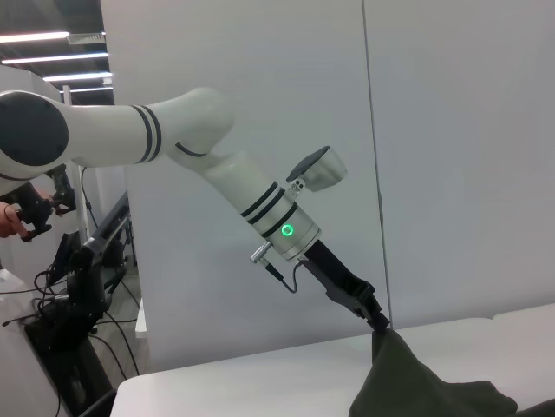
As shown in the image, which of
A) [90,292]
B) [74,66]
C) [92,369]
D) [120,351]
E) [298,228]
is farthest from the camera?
[74,66]

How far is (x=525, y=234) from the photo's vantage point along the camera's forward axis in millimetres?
931

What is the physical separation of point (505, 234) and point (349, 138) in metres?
0.330

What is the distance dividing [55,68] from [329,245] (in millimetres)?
5582

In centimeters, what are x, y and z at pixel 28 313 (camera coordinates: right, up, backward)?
(-83.8, -33.5, -174.8)

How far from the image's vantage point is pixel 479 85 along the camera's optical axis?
87.8cm

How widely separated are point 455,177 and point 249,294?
0.400 meters

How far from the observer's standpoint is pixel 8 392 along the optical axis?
5.315 feet

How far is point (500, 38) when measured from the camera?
872 millimetres

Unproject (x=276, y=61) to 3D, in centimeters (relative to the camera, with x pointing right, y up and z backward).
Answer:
(-1.0, 23.4, -82.3)

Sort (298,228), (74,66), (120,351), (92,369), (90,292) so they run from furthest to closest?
(74,66) > (120,351) > (92,369) > (90,292) > (298,228)

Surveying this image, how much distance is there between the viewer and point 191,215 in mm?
828

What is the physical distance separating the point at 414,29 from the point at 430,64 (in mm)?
61

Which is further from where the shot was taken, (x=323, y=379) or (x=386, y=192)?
(x=386, y=192)

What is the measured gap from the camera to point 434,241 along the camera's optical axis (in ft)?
2.977

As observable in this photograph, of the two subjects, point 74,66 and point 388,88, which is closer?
point 388,88

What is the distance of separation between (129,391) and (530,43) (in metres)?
0.829

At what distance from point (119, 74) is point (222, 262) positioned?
32.7 cm

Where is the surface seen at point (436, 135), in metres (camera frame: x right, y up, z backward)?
(0.257, 0.126, -0.881)

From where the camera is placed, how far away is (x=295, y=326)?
881mm

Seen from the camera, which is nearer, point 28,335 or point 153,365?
point 153,365

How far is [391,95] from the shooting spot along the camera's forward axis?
0.859 metres

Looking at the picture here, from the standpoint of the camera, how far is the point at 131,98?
79.6 centimetres
